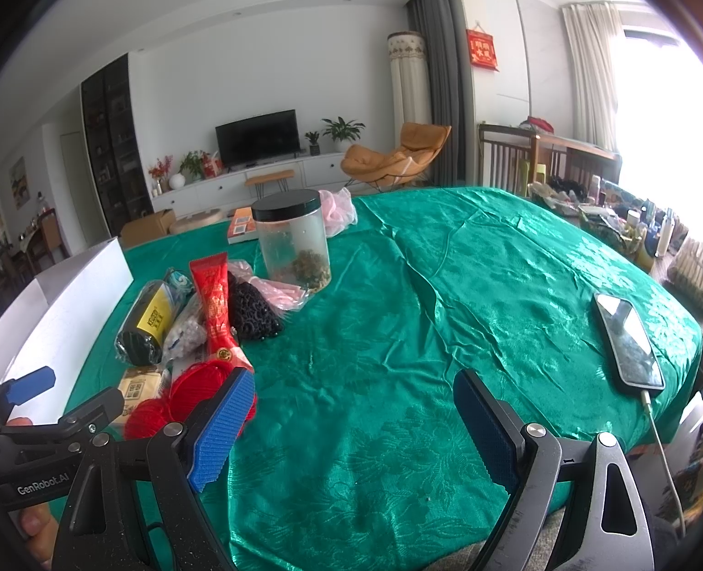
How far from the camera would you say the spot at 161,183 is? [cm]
282.6 centimeters.
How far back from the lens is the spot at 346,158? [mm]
2132 millimeters.
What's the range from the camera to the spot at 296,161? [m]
2.749 meters.
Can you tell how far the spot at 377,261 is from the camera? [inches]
14.4 inches.
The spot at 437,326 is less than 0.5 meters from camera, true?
Yes.
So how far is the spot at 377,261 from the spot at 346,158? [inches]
80.1 inches.
